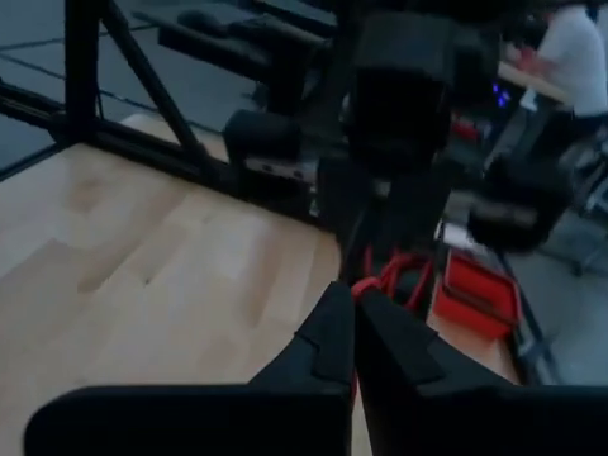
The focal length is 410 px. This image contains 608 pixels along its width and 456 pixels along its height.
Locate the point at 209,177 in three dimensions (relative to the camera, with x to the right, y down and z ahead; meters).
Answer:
(-0.151, -0.080, 0.662)

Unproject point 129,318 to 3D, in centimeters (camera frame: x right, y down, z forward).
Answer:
(-17.7, 9.2, 41.9)

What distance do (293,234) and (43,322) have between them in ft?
1.118

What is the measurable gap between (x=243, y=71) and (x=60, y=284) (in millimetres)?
701

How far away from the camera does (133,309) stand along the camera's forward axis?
42.9 centimetres

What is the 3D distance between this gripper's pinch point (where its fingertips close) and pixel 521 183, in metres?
0.135

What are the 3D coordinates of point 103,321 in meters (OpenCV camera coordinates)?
(-0.198, 0.092, 0.407)

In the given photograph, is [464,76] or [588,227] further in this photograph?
[588,227]

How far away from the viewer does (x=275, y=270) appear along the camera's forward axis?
0.550m

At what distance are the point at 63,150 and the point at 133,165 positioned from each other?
0.101 metres

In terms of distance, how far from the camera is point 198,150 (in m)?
0.654

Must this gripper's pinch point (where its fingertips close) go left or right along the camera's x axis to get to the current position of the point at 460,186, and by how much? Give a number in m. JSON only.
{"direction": "right", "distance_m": 0.069}

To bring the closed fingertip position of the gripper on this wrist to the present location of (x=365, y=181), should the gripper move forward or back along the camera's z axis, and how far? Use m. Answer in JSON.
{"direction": "forward", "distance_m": 0.101}

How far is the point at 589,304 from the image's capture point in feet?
7.585

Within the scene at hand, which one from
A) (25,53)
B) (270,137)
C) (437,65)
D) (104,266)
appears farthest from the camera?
(25,53)

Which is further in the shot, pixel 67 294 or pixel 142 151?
pixel 142 151

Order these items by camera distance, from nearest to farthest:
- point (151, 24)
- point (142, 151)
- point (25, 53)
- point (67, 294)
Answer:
point (67, 294)
point (142, 151)
point (151, 24)
point (25, 53)

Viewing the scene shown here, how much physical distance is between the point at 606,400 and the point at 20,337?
0.444 meters

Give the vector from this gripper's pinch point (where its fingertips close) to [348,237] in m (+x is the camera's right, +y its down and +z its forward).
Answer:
(0.009, -0.014, 0.095)

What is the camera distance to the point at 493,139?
2902 millimetres

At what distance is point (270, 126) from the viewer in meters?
0.230

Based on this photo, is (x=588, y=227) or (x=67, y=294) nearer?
(x=67, y=294)

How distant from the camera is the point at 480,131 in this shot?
3026 millimetres

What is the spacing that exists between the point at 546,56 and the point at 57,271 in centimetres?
257.6

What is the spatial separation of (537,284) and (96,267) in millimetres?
2453

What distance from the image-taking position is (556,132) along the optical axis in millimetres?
2311

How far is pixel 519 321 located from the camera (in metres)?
0.533
